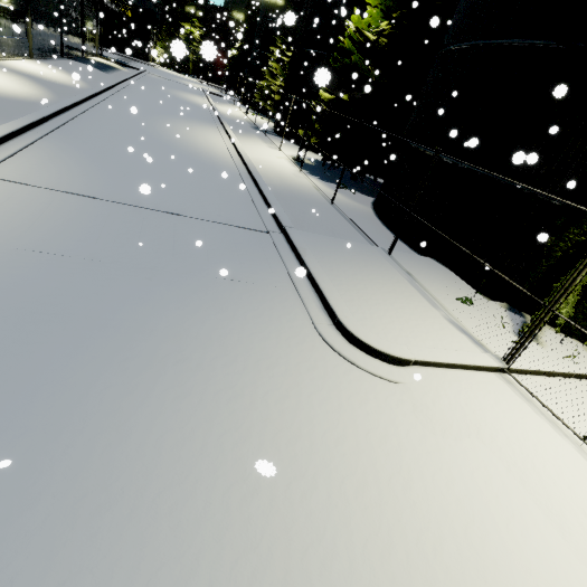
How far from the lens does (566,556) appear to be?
3.94 m

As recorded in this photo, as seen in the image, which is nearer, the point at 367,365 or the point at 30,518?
the point at 30,518

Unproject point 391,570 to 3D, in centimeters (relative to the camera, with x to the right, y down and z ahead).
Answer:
(92, 259, 321)

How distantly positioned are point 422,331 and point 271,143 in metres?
21.6

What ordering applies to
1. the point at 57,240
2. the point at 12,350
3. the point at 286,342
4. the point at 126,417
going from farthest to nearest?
1. the point at 57,240
2. the point at 286,342
3. the point at 12,350
4. the point at 126,417

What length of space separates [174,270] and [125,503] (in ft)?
14.6

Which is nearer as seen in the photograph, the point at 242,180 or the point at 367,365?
the point at 367,365

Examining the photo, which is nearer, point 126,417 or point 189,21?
point 126,417

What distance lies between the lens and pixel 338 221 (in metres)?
13.0

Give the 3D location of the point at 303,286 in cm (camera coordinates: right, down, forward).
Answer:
(20, -12, 763)

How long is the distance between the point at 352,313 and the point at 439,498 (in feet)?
11.4

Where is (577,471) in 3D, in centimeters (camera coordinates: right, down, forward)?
(408, 257, 511)

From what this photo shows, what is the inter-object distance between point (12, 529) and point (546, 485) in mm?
5958

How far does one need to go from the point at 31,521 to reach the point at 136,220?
6602mm

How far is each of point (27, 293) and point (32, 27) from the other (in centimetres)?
2986

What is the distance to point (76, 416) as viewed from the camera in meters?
3.56

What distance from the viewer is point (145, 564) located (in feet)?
8.76

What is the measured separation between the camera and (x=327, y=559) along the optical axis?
311 centimetres

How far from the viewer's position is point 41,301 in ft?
16.1

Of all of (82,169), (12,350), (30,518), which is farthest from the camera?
(82,169)

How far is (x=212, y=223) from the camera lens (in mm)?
9437

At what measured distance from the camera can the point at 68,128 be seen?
13155 mm

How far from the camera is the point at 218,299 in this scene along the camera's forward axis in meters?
6.34
